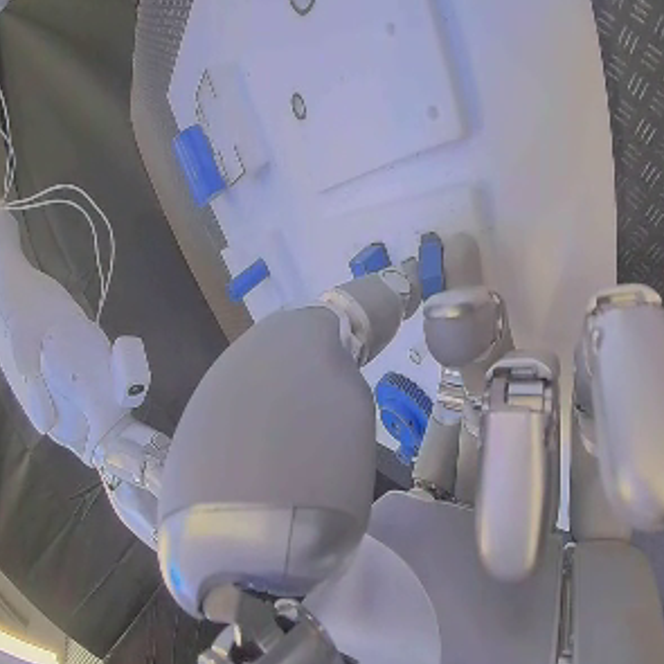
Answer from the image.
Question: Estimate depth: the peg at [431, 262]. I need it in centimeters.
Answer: The depth is 12.0 cm.

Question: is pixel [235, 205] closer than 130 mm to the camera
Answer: no

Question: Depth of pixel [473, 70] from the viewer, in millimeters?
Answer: About 81 mm from the camera.

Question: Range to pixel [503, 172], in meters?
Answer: It's about 0.093 m away.

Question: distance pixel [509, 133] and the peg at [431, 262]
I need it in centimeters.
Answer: approx 5.2 cm

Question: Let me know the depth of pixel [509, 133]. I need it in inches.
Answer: Approximately 3.3 in.

